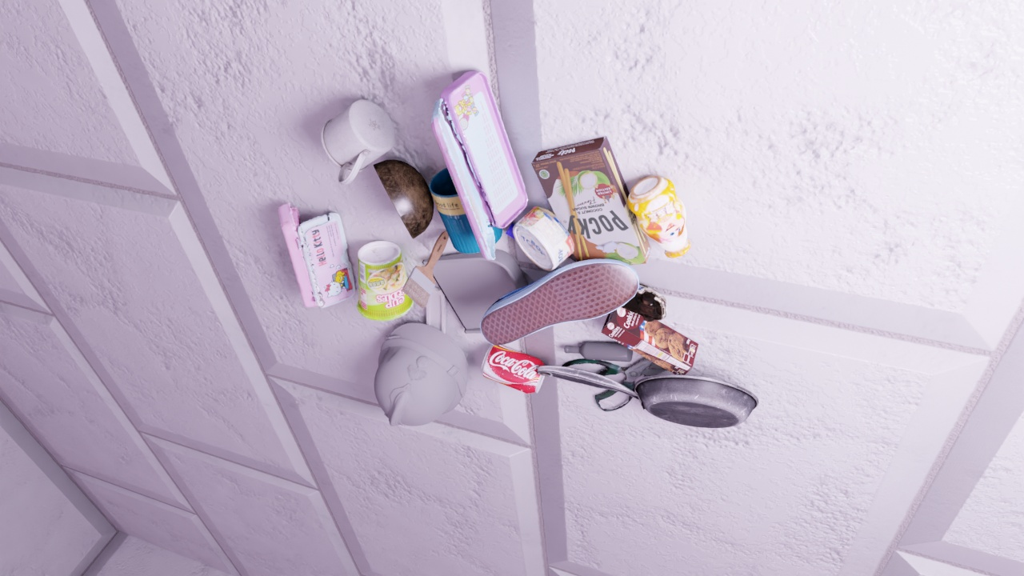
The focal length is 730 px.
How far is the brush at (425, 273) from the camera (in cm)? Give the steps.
Edges: (447, 233), (411, 299)
Physical span across the line of sight ≈ 11.4 cm
Span in the image = √((447 − 411)² + (299 − 233)²) = 75 px
Depth = focal length × physical span / span in the image = 730 × 11.4 / 75 = 111.0 cm
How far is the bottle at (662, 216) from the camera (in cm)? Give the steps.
Edges: (641, 178), (681, 256)
Physical span across the line of sight ≈ 11.3 cm
Span in the image = √((681 − 641)² + (256 − 178)²) = 88 px
Depth = focal length × physical span / span in the image = 730 × 11.3 / 88 = 93.7 cm
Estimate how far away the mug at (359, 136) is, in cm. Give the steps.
Edges: (330, 159), (387, 112)
Physical span across the line of sight ≈ 10.4 cm
Span in the image = √((387 − 330)² + (159 − 112)²) = 74 px
Depth = focal length × physical span / span in the image = 730 × 10.4 / 74 = 102.6 cm
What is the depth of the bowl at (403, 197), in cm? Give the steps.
Edges: (387, 159), (425, 230)
Physical span across the line of sight ≈ 11.8 cm
Span in the image = √((425 − 387)² + (230 − 159)²) = 81 px
Depth = focal length × physical span / span in the image = 730 × 11.8 / 81 = 106.3 cm
